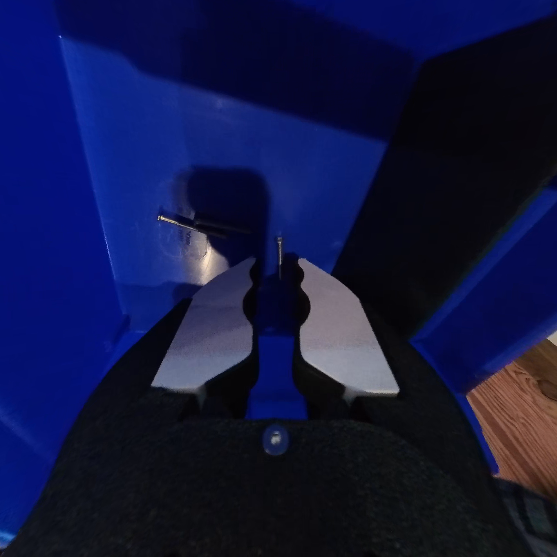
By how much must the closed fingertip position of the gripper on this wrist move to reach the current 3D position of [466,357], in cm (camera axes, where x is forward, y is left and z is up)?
(4.8, -15.5, -7.5)

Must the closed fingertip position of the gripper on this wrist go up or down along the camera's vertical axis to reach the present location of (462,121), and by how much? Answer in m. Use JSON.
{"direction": "up", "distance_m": 0.041}

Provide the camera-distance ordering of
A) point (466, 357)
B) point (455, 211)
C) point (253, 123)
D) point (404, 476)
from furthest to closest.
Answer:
point (466, 357) > point (253, 123) > point (455, 211) > point (404, 476)

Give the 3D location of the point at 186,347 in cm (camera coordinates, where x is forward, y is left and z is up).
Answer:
(7.3, 2.9, -2.2)

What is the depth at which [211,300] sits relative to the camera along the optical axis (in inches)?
3.67

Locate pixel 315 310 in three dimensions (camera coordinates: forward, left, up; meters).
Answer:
(0.090, -0.014, -0.012)

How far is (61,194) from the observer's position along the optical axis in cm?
9.1

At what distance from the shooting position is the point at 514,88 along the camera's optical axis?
6.2cm

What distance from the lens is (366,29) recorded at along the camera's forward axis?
8.5 centimetres

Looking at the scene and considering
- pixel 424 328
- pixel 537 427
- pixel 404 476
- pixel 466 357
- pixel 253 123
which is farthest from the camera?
pixel 537 427

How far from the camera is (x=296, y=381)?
0.257 ft

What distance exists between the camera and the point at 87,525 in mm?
38

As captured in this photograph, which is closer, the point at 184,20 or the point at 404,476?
the point at 404,476

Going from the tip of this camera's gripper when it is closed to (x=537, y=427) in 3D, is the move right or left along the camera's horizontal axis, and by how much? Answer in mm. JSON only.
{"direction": "right", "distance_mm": 342}

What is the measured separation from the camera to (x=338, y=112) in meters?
0.103

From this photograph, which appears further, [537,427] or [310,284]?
[537,427]

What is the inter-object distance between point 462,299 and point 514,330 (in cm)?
4.0

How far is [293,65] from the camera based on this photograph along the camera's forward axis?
0.300ft

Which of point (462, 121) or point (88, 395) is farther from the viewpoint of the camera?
point (88, 395)

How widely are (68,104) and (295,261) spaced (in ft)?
0.402

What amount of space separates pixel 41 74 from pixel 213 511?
0.129 metres

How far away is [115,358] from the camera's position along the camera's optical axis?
0.500ft

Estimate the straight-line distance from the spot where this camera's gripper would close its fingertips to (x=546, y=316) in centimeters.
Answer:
17.4

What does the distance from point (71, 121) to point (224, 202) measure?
2.52 inches

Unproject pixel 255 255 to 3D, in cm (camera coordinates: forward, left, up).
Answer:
(14.4, 1.4, 1.4)

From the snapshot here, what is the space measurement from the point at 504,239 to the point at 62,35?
0.825ft

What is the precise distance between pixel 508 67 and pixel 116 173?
0.471ft
